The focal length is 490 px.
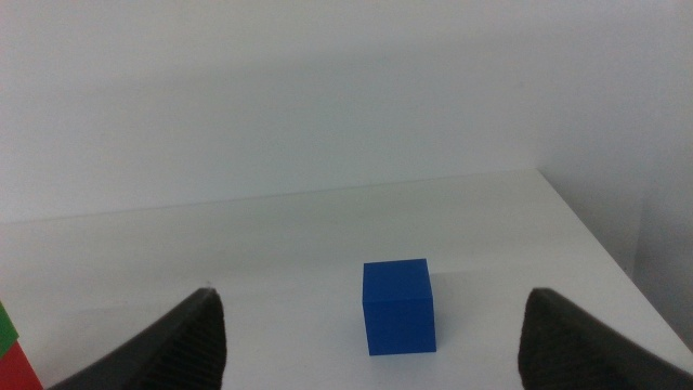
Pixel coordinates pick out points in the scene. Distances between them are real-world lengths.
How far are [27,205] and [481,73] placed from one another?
0.646 metres

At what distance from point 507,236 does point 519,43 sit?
243mm

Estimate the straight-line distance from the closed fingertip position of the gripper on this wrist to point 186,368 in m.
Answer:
0.044

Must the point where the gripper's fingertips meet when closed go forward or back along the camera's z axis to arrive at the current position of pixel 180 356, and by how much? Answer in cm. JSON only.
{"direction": "back", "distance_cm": 2.7}

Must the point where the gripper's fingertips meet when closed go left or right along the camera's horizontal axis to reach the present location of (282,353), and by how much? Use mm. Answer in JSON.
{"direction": "left", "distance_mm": 57}

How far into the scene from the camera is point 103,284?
510 millimetres

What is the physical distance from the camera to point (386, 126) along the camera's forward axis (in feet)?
2.090

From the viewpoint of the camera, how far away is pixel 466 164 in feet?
2.155

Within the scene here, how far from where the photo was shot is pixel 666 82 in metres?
0.596

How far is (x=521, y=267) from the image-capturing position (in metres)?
0.454

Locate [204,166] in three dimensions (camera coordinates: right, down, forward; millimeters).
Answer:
(-193, -38, 665)

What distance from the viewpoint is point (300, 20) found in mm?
583

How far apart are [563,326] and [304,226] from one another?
48.7cm

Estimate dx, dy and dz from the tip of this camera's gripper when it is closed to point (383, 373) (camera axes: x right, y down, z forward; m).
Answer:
(0.020, 0.098, 0.237)

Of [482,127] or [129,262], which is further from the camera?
[482,127]

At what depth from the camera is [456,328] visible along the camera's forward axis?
38.7cm

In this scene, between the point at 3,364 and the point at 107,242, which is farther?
the point at 107,242

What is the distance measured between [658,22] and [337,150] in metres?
0.412

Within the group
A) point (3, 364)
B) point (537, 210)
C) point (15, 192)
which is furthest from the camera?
point (15, 192)

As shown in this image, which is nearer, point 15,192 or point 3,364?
point 3,364

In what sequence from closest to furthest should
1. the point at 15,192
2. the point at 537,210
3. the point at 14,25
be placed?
the point at 537,210
the point at 14,25
the point at 15,192

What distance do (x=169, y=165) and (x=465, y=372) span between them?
1.581ft

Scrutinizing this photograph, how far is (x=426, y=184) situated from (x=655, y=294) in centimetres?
34.2

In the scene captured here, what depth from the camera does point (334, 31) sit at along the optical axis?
588mm

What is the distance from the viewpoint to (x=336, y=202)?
2.057 feet

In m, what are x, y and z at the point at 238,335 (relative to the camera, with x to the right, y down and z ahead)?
(-0.090, 0.117, 0.407)

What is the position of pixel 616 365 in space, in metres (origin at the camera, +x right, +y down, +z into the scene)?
(0.045, 0.028, 0.081)
